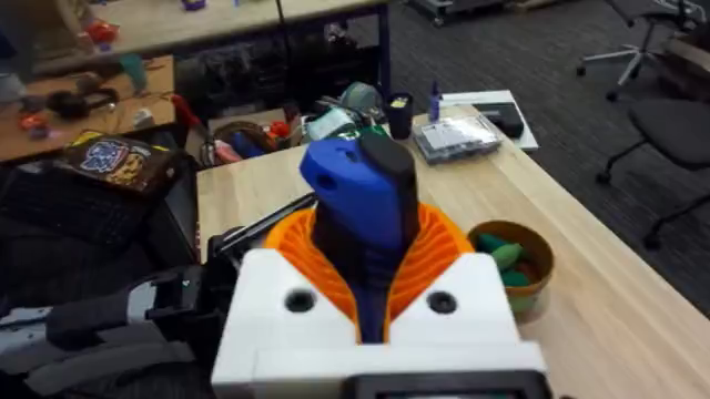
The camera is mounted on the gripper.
[request] Quick sanity check: the spot at (384, 19) more than 3 feet out from the camera?
a. Yes
b. No
[reply] a
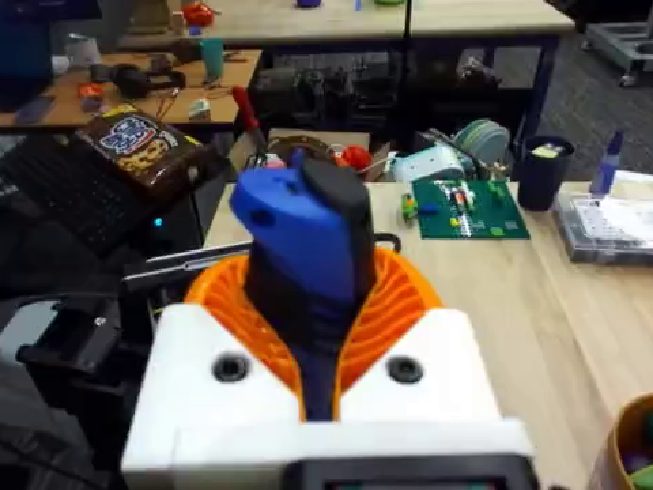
[request] Quick sanity check: the spot at (2, 40) more than 10 feet out from the camera?
a. No
b. Yes
[reply] a
